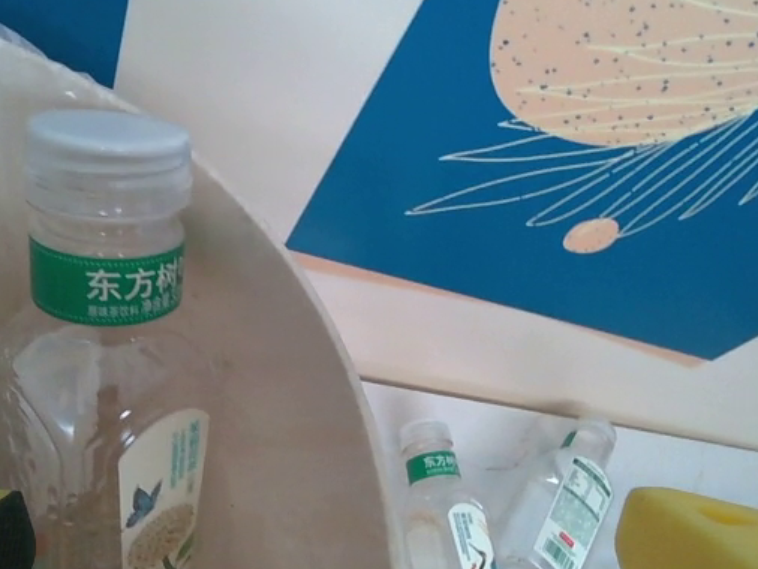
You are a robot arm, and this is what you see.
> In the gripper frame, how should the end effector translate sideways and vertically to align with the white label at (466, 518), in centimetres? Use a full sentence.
To line the gripper up with the white label at (466, 518) in its own frame, it should move 10.6 centimetres to the right and 24.8 centimetres down.
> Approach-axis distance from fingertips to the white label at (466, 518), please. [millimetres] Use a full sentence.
The remaining forward travel before the fingers are even with the white label at (466, 518) is 240 millimetres.
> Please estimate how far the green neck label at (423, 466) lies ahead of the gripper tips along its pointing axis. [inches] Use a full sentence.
The forward distance from the fingertips along the gripper's axis to the green neck label at (423, 466) is 11.1 inches.
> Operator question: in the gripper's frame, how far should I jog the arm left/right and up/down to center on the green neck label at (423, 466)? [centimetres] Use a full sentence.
To center the green neck label at (423, 466) on the tool axis, the gripper moves 8.1 centimetres to the right and 23.6 centimetres down.
